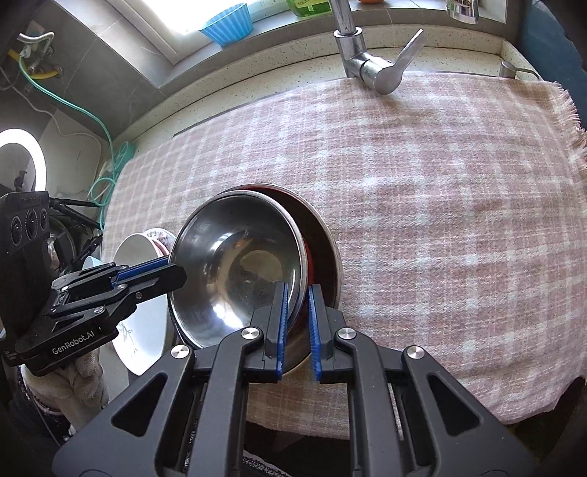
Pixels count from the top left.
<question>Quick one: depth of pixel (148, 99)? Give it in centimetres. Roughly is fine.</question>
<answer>Roughly 43 centimetres from the viewpoint.</answer>
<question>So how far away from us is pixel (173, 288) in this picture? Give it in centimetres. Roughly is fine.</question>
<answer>Roughly 14 centimetres.</answer>
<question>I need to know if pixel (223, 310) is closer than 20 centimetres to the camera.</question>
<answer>Yes.</answer>
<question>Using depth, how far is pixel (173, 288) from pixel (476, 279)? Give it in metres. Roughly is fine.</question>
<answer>0.25 metres</answer>
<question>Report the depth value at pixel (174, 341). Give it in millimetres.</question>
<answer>Approximately 186 millimetres.</answer>
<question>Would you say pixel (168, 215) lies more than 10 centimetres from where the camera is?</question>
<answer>Yes.</answer>
